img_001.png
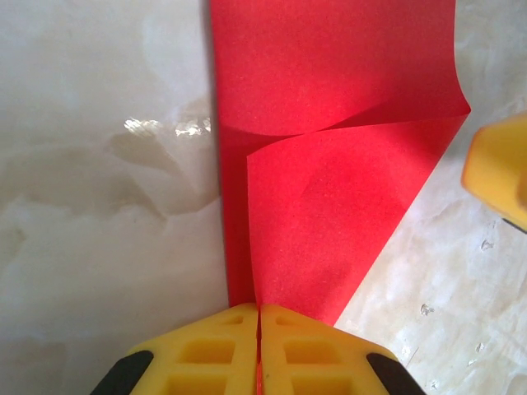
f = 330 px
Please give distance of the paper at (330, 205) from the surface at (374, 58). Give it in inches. 1.8
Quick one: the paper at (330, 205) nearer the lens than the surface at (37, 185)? nope
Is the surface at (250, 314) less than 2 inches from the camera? nope
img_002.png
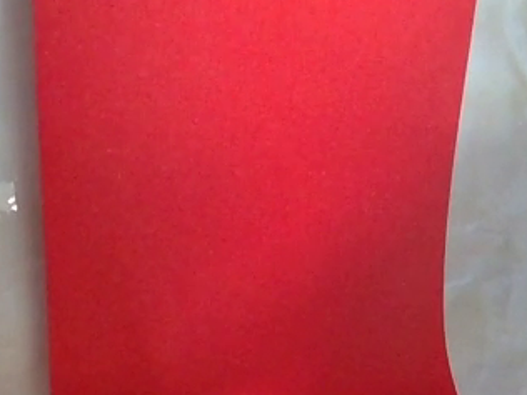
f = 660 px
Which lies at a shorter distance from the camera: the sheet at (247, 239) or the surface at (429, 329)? sheet at (247, 239)
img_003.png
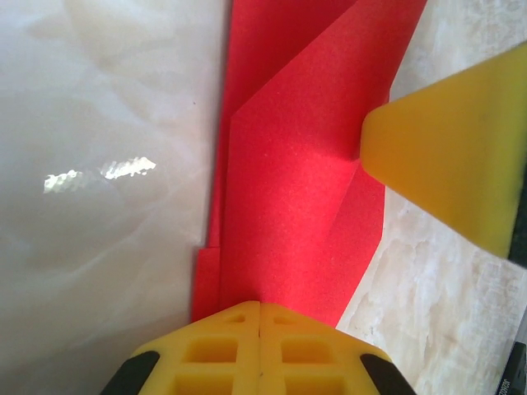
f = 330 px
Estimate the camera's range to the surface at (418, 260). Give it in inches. 7.2
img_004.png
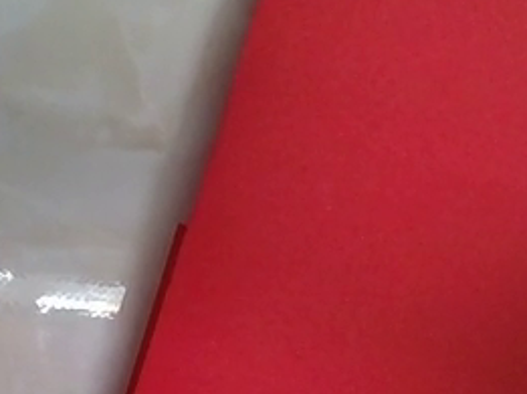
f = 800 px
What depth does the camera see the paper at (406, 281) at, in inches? 7.3
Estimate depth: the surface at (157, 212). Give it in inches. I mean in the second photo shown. 4.2
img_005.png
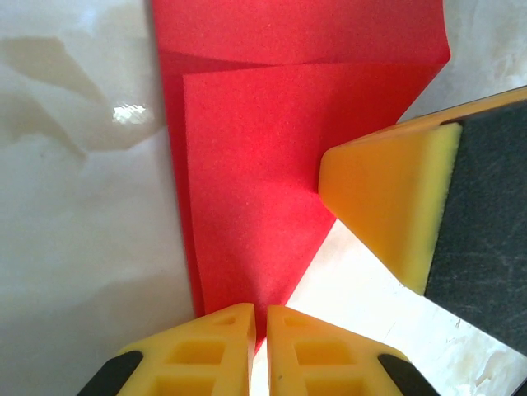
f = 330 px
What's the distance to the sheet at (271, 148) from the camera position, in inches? 3.3
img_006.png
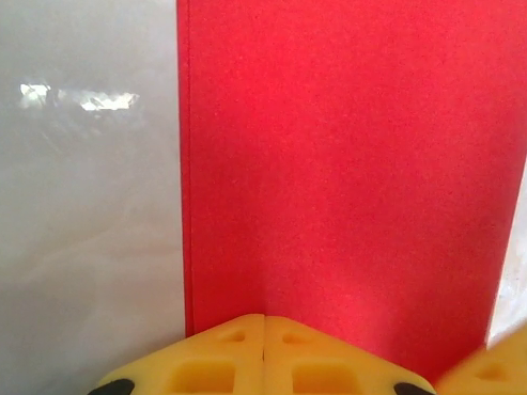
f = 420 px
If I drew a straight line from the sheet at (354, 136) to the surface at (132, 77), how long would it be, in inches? 2.1
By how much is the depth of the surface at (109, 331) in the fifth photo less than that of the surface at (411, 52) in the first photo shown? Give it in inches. 1.3
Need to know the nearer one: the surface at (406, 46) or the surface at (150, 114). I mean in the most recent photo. surface at (150, 114)
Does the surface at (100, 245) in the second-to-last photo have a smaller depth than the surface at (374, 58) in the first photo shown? yep
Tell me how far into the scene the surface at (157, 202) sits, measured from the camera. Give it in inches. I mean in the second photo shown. 4.2
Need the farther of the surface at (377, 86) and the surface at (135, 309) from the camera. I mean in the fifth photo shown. surface at (377, 86)
